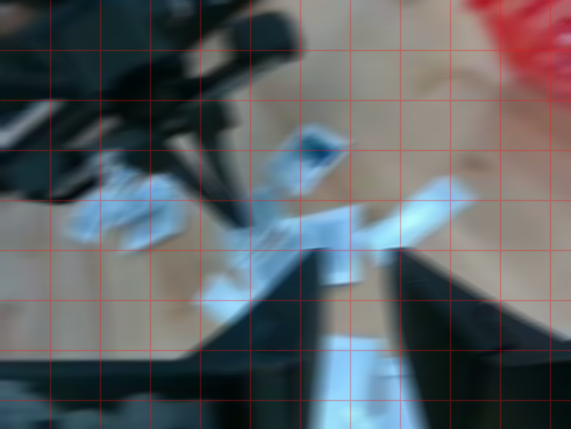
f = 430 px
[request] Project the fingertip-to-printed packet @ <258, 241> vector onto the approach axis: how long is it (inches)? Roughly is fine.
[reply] about 6 inches
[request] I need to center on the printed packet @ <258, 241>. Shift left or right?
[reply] left
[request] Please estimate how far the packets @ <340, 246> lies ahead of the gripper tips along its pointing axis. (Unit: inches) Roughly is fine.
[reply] about 5 inches
